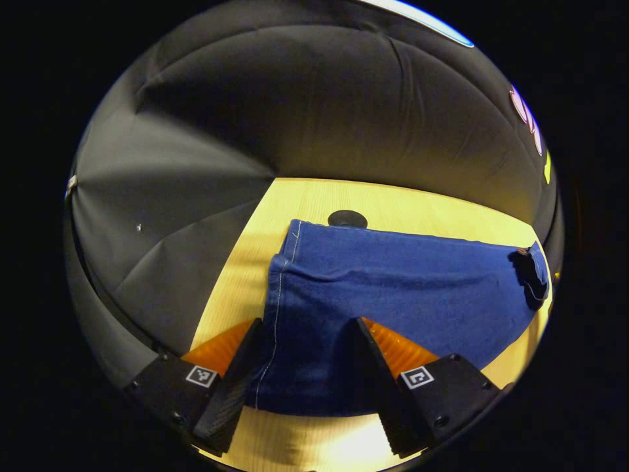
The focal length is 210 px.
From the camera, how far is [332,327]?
154mm

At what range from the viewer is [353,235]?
8.94 inches

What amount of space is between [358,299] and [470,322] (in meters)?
0.127

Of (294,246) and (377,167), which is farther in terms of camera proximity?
(377,167)

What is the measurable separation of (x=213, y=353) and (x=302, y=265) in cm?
12.4

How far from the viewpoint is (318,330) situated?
152 mm

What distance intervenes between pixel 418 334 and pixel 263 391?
0.137 metres

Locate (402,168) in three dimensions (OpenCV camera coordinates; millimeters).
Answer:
(140, -122, 296)

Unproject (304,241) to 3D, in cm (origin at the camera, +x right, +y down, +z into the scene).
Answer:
(-1.1, 0.7, 22.0)

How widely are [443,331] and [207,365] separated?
0.191m

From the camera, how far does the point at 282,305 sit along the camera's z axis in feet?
0.555

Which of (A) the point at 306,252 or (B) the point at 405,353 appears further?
(A) the point at 306,252

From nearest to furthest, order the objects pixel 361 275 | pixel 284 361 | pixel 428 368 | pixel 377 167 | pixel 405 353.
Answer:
pixel 428 368 → pixel 405 353 → pixel 284 361 → pixel 361 275 → pixel 377 167

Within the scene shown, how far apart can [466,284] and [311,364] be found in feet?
0.615

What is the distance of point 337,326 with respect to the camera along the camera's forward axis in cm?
15.5

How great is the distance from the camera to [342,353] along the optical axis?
0.137 m

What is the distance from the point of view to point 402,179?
1.047 ft

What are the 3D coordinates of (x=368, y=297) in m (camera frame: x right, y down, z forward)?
(0.049, 0.063, 0.177)

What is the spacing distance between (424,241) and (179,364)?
25.9 cm

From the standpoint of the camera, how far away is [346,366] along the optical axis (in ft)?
0.418

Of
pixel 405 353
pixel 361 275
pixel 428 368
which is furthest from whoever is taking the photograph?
pixel 361 275

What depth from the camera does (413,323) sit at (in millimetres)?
157
